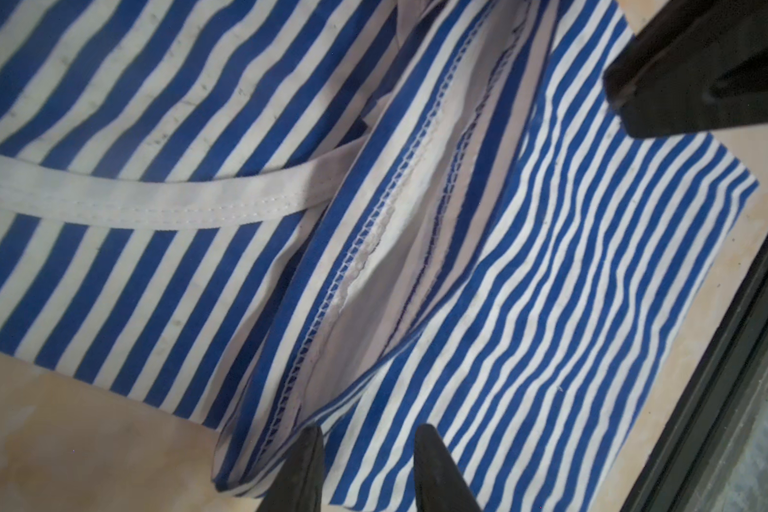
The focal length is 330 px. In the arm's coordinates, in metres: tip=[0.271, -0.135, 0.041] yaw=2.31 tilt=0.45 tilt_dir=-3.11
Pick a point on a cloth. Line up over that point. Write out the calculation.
Cloth: at (285, 208)
Where the gripper would land: (345, 413)
Error right in the image ≈ -0.017 m
Error up in the image ≈ 0.066 m
Image right, in the arm's axes = (cos(yaw), sin(yaw)) = (cos(2.31), sin(2.31)) = (-0.674, 0.739)
Image up, in the arm's axes = (-sin(yaw), cos(yaw)) = (-0.739, -0.674)
Move = error right · image right + error up · image up = -0.017 · (-0.674, 0.739) + 0.066 · (-0.739, -0.674) = (-0.037, -0.057) m
New position = tip + move = (0.271, -0.135) + (-0.037, -0.057) = (0.234, -0.192) m
Length of the move = √((-0.037)² + (-0.057)²) = 0.068 m
Lined up before moving (within 0.02 m)? 0.068 ≥ 0.02, so no
